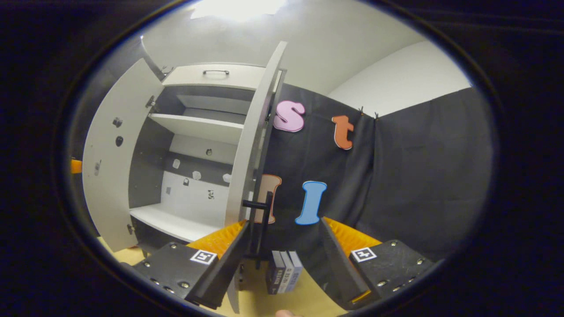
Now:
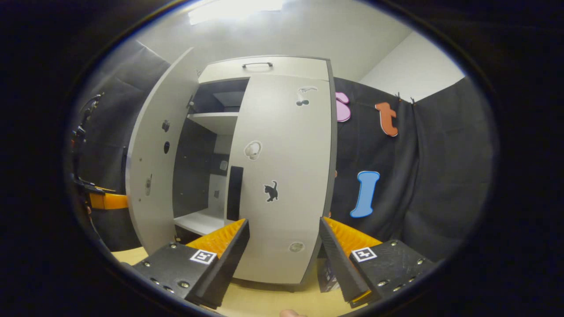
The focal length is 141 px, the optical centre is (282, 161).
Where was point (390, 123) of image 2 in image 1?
[345, 136]
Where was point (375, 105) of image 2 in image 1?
[332, 118]
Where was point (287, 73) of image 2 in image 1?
[241, 82]
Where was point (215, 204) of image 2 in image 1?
[167, 200]
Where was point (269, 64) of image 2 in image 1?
[226, 72]
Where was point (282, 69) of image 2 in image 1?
[237, 78]
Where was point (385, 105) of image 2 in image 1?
[343, 119]
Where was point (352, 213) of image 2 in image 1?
[297, 220]
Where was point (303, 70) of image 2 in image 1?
[254, 80]
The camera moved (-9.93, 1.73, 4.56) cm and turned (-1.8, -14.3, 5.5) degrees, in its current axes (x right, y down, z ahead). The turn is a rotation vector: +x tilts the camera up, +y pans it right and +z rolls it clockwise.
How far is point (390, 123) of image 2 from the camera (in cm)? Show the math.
Same point in image 1: (345, 136)
Lens distortion: too large to triangulate
Depth by eye ≈ 72.1 cm
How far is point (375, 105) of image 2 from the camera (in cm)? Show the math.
Same point in image 1: (332, 118)
Lens distortion: too large to triangulate
Depth by eye ≈ 73.4 cm
